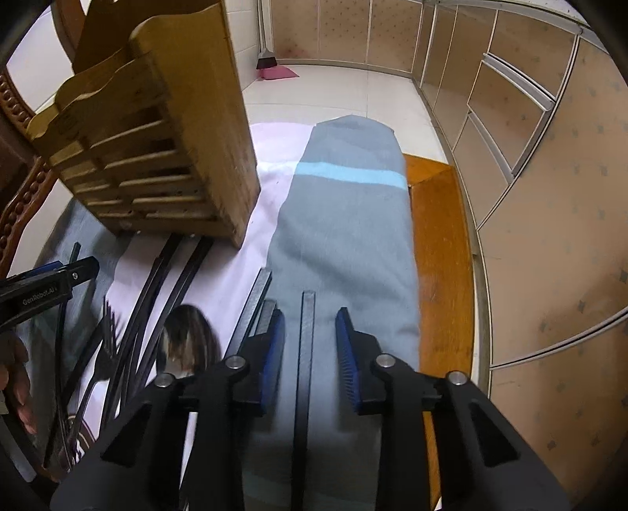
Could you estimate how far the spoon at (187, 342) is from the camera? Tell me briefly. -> Depth: 0.100 m.
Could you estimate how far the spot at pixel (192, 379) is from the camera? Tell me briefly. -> Depth: 0.070 m.
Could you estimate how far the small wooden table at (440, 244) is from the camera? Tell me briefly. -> Depth: 0.150 m.
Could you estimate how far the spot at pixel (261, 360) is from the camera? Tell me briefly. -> Depth: 0.081 m.
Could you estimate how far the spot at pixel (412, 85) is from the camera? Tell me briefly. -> Depth: 1.323 m.
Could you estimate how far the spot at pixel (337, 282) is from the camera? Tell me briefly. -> Depth: 0.129 m.
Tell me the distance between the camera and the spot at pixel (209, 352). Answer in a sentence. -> The depth is 0.104 m.
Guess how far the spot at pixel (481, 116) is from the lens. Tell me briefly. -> Roughly 0.519 m.
